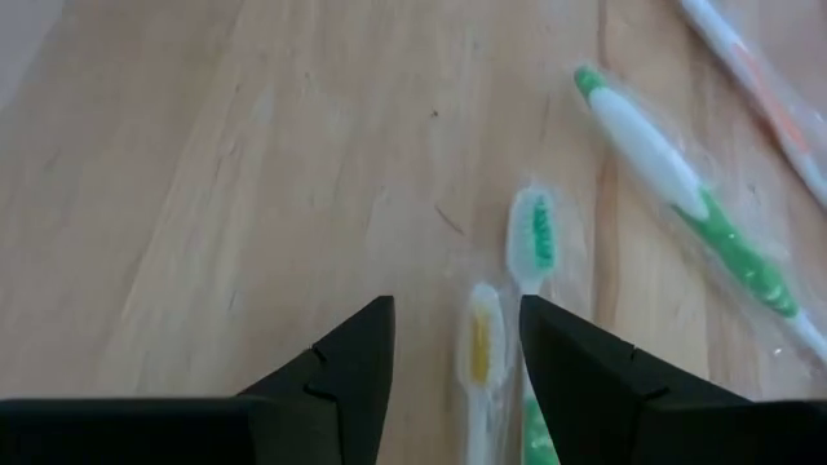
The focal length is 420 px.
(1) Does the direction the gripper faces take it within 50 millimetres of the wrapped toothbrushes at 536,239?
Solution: yes
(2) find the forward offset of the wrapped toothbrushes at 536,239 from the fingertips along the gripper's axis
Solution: approx. 37 millimetres
